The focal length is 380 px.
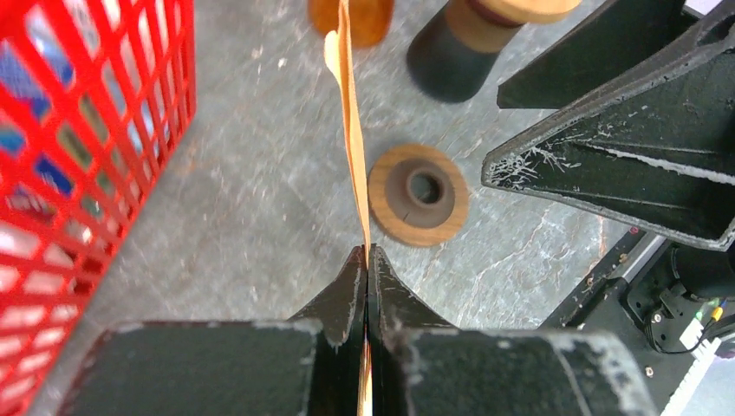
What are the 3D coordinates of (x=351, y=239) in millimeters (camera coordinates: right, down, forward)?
(-19, 27, 330)

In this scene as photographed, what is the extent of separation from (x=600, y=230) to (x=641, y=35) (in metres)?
0.284

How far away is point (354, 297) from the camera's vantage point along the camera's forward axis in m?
0.091

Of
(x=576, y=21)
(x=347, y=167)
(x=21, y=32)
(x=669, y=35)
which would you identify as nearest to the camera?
(x=21, y=32)

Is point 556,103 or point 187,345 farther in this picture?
point 556,103

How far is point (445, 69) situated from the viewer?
36.6 centimetres

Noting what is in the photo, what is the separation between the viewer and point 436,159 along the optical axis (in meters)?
0.363

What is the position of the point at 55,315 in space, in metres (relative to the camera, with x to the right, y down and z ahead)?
(-0.181, 0.061, 0.211)

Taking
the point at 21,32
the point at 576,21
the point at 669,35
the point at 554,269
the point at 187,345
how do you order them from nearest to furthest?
the point at 187,345 → the point at 21,32 → the point at 669,35 → the point at 554,269 → the point at 576,21

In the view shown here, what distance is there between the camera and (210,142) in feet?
1.051

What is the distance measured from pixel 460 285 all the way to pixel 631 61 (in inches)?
8.70

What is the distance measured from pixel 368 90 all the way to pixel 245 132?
0.428ft

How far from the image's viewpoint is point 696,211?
12.6 centimetres

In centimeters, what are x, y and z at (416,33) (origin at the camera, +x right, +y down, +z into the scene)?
(4.9, -19.9, 42.3)

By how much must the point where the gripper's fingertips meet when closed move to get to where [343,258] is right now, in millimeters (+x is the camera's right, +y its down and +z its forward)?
(-24, 24, 173)

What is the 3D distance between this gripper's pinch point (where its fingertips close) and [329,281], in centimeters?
17.3

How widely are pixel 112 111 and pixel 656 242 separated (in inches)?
20.63

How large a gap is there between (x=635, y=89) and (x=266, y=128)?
289 millimetres

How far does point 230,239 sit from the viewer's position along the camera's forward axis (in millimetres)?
301

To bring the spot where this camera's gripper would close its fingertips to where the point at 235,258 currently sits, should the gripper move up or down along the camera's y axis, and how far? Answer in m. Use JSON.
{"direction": "down", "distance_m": 0.021}

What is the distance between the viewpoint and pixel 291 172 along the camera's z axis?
0.332 m

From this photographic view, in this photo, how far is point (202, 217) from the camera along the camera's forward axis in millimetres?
300

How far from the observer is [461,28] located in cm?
32.3

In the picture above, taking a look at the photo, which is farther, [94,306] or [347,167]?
[347,167]

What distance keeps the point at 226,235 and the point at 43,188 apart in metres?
0.157

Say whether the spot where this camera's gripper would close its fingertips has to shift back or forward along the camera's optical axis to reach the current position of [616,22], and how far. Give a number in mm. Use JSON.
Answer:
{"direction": "forward", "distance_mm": 31}

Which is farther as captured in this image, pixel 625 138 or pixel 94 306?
pixel 94 306
